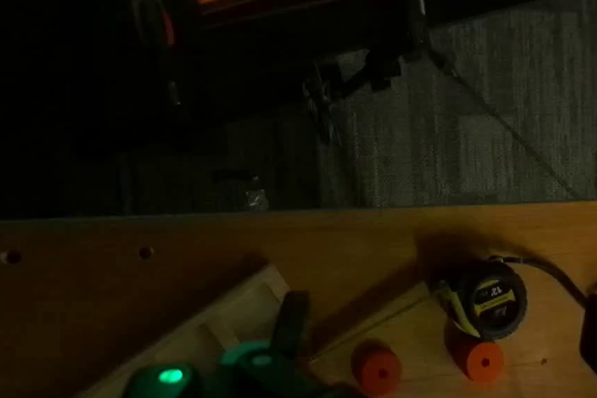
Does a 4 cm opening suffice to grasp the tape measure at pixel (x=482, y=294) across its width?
No

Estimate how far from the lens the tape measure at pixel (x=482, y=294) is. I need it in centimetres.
About 40.2 cm

